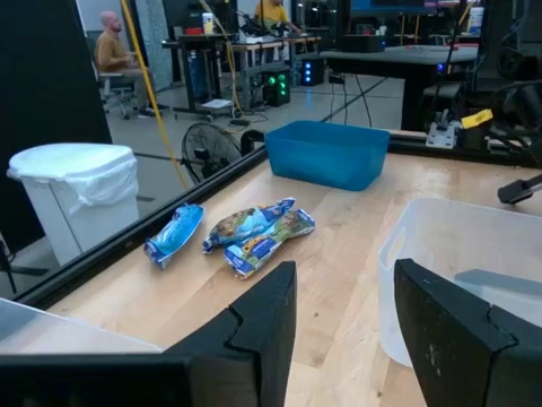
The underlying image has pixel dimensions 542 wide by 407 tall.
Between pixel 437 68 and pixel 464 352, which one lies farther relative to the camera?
pixel 437 68

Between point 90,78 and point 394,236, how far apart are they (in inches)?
93.81

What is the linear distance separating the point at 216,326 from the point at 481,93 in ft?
2.198

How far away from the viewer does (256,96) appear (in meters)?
4.719

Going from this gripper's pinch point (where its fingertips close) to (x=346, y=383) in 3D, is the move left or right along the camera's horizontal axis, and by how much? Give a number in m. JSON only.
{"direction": "right", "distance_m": 0.033}

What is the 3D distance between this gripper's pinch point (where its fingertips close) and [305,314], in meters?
0.231

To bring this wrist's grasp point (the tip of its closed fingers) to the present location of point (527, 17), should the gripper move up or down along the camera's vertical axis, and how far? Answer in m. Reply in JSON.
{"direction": "up", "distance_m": 0.264}

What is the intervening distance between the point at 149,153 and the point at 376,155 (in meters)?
3.231

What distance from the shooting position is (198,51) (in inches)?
165.97

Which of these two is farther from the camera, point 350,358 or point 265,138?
point 265,138

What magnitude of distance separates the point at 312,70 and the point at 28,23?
4284mm

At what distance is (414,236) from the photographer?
33.0 centimetres

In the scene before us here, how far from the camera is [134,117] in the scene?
4.726m

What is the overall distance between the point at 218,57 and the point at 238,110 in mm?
631

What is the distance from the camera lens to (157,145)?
369.0 cm

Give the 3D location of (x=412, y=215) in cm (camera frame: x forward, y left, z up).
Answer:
(32.2, -12.9, -1.1)

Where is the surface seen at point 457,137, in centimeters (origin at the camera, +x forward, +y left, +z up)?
(67.9, -36.4, 12.9)

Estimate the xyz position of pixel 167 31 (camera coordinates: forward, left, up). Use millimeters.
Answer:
(4580, 1241, 2089)

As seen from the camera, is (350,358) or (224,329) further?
(350,358)

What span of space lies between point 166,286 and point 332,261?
0.567 ft

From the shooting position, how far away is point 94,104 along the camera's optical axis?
2.276m

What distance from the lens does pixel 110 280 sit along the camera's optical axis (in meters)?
0.388

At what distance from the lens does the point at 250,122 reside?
3836 millimetres

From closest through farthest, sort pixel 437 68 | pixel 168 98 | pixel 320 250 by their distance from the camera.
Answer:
pixel 320 250, pixel 437 68, pixel 168 98

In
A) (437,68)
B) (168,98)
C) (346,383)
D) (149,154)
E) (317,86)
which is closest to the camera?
(346,383)

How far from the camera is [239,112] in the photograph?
4.395 meters

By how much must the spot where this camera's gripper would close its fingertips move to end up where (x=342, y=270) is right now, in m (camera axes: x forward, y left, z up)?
(0.271, -0.054, -0.051)
